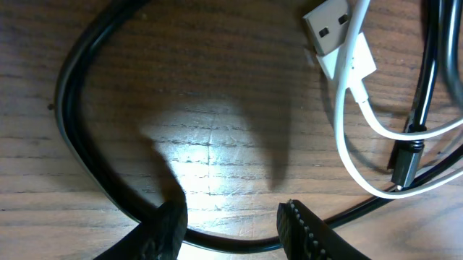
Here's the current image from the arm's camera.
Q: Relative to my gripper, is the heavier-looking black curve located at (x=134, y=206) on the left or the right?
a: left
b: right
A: a
